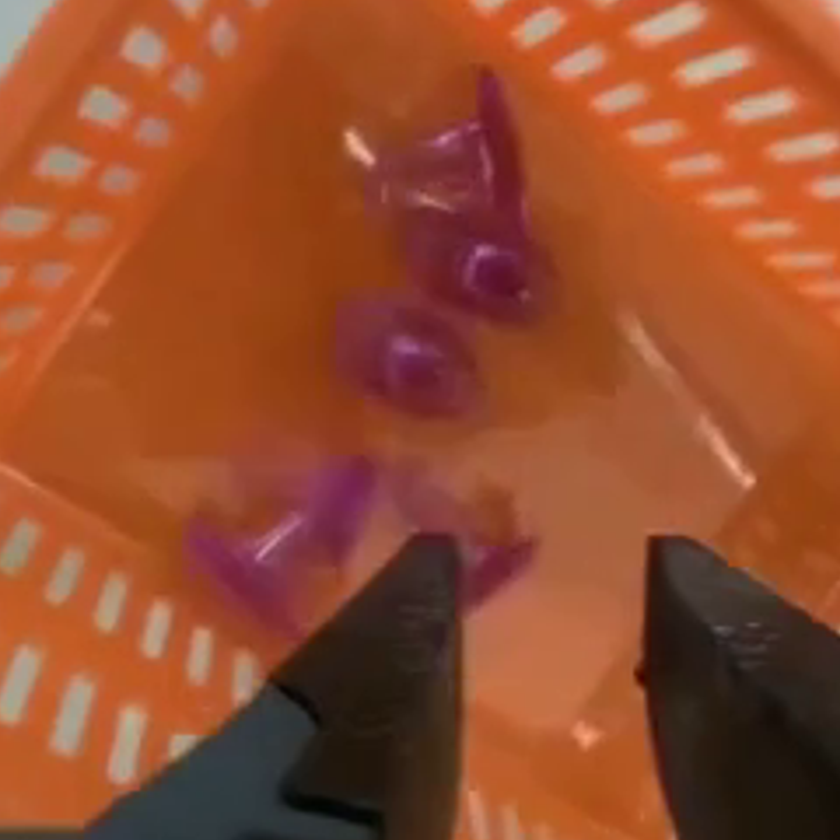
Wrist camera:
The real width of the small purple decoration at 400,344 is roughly 1.5 centimeters.
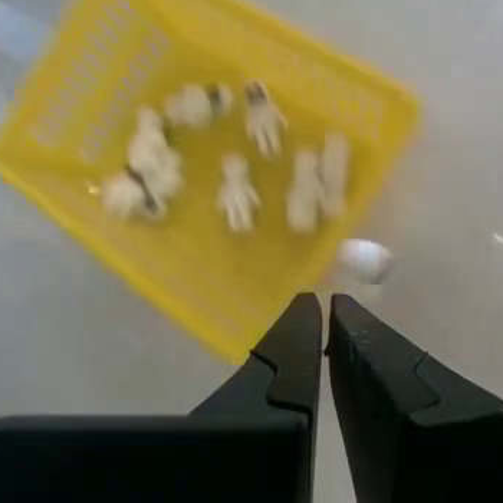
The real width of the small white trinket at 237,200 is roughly 1.7 centimeters.
